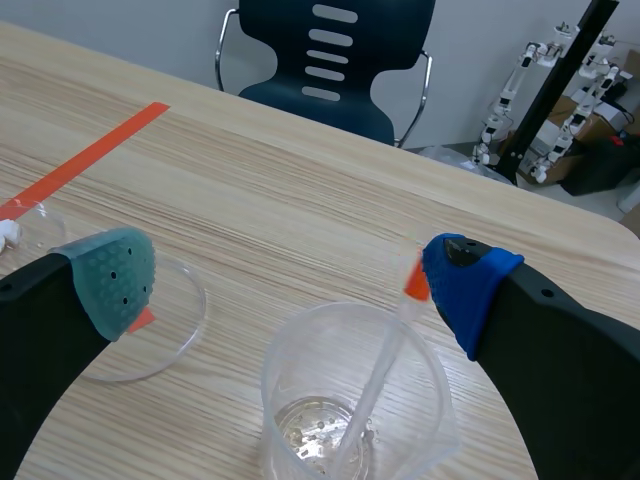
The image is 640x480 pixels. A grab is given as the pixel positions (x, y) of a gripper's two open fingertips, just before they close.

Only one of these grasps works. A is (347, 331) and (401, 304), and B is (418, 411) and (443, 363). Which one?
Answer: B

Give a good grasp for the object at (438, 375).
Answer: [[391, 357], [427, 336]]

